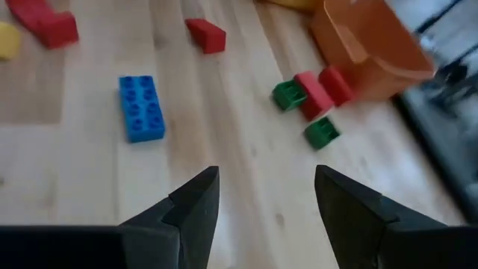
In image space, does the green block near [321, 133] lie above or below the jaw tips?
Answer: Above.
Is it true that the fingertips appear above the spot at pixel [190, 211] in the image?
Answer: Yes.
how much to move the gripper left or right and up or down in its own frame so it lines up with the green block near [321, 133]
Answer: 85 mm to the right and 46 mm down.
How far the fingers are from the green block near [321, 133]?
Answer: Around 207 mm.
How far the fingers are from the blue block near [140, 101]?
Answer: Around 170 mm.
